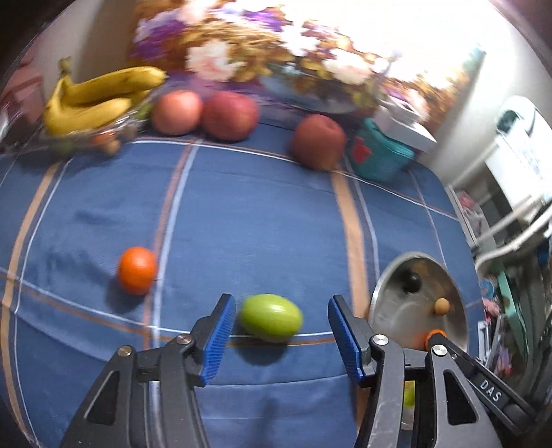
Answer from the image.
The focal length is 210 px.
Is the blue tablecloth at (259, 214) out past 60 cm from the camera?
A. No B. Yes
A. No

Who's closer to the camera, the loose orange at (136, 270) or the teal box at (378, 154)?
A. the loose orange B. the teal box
A. the loose orange

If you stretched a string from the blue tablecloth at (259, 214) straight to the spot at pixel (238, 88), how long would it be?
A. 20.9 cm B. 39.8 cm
A. 20.9 cm

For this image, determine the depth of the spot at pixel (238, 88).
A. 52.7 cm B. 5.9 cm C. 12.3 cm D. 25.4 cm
D. 25.4 cm

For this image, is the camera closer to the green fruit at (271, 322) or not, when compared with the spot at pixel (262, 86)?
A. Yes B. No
A. Yes

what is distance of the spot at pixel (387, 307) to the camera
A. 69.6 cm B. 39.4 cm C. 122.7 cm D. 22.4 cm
D. 22.4 cm

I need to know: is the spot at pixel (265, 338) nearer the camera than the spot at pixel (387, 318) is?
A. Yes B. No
A. Yes

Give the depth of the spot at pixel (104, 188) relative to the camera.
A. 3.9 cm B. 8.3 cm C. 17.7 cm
C. 17.7 cm

